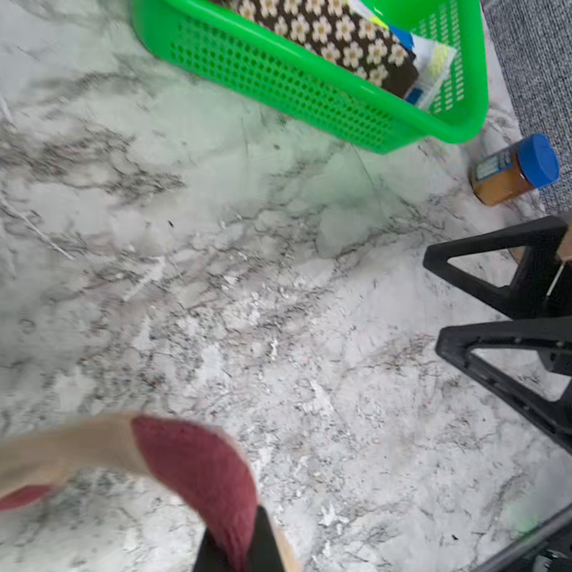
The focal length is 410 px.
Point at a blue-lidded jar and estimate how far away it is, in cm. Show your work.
Location: (520, 169)
Opposite edges: (504, 148), (523, 193)
Span in pixels = sqrt((523 - 504)^2 + (193 - 148)^2) = 49 px
Physical span ≈ 5.6 cm
Distance from the camera = focal length * physical span / span in pixels = 410 * 5.6 / 49 = 46.9 cm
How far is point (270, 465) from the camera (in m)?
0.34
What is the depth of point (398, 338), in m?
0.43
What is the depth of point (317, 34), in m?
0.40
